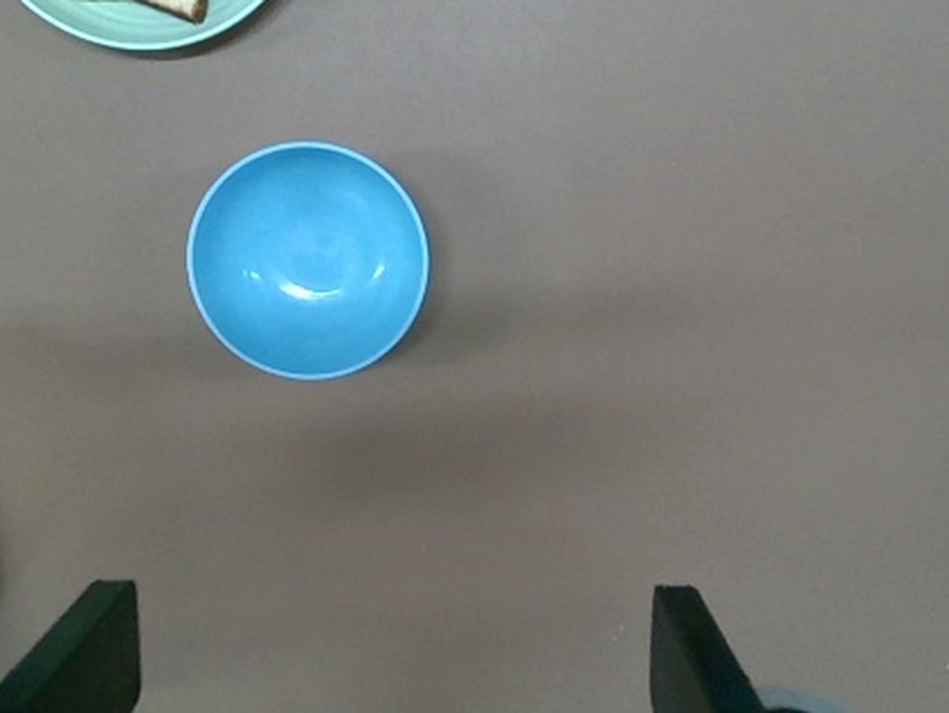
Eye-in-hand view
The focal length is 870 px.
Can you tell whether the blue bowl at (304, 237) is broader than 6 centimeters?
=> Yep.
